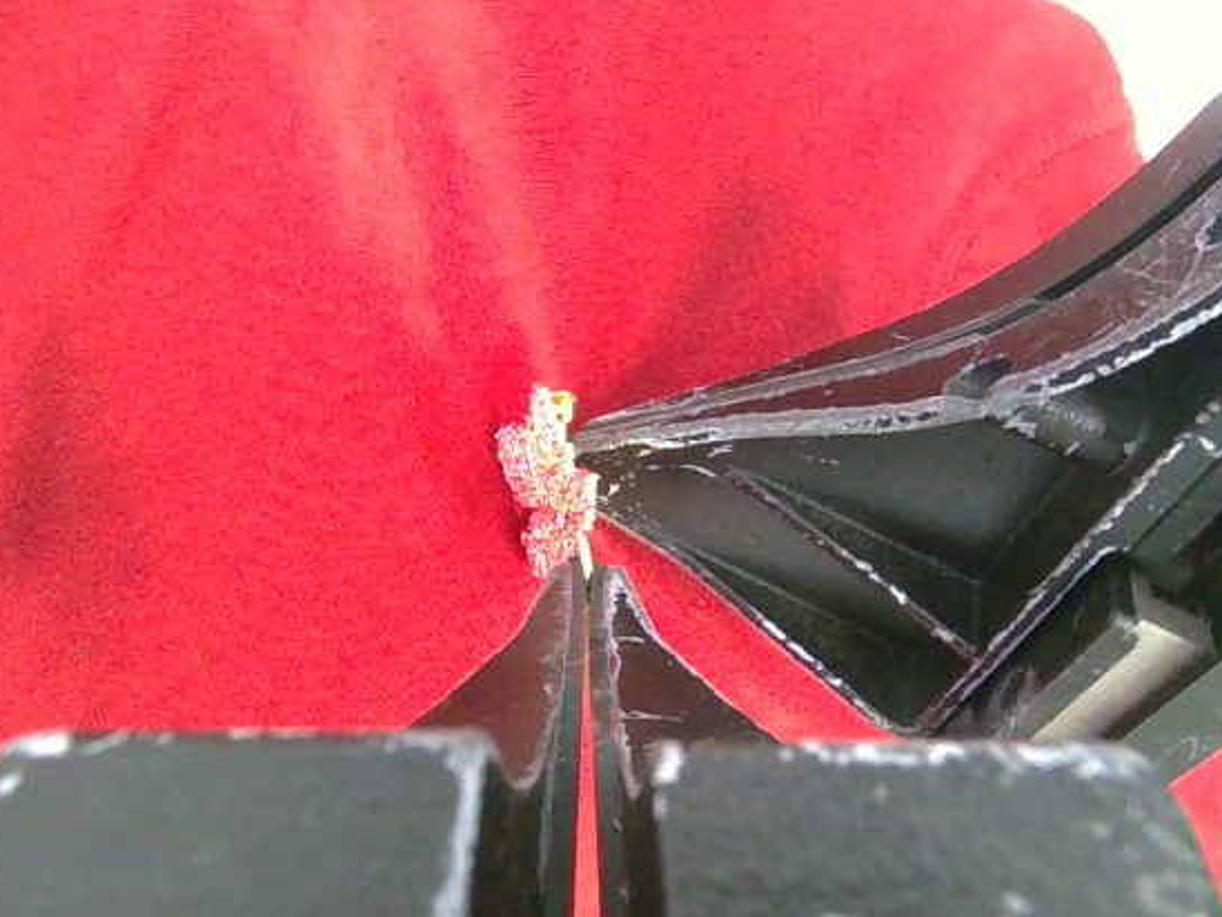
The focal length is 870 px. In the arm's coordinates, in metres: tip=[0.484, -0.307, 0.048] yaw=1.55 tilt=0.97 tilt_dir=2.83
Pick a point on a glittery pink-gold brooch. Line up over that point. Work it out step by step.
Glittery pink-gold brooch: pixel (553, 488)
Going straight down, the gripper lands at: (533, 574)
Error right in the image ≈ 0.000 m
Error up in the image ≈ 0.017 m
Image right, in the arm's axes = (cos(yaw), sin(yaw)) = (cos(1.55), sin(1.55)) = (0.021, 1.000)
Image up, in the arm's axes = (-sin(yaw), cos(yaw)) = (-1.000, 0.021)
Move = error right * image right + error up * image up = 0.000 * (0.021, 1.000) + 0.017 * (-1.000, 0.021) = (-0.017, 0.000) m
Target = tip + move = (0.484, -0.307) + (-0.017, 0.000) = (0.467, -0.307) m
Length of the move = sqrt((-0.017)^2 + 0.000^2) = 0.017 m
Lined up to begin with (within 0.02 m)? 0.017 < 0.02, so yes
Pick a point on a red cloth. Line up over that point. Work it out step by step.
Red cloth: pixel (250, 221)
Going straight down, the gripper lands at: (533, 574)
Error right in the image ≈ -0.054 m
Error up in the image ≈ 0.065 m
Image right, in the arm's axes = (cos(yaw), sin(yaw)) = (cos(1.55), sin(1.55)) = (0.021, 1.000)
Image up, in the arm's axes = (-sin(yaw), cos(yaw)) = (-1.000, 0.021)
Move = error right * image right + error up * image up = -0.054 * (0.021, 1.000) + 0.065 * (-1.000, 0.021) = (-0.066, -0.053) m
Target = tip + move = (0.484, -0.307) + (-0.066, -0.053) = (0.418, -0.360) m
Length of the move = sqrt((-0.066)^2 + (-0.053)^2) = 0.085 m
Lined up to begin with (within 0.02 m)? 0.085 >= 0.02, so no
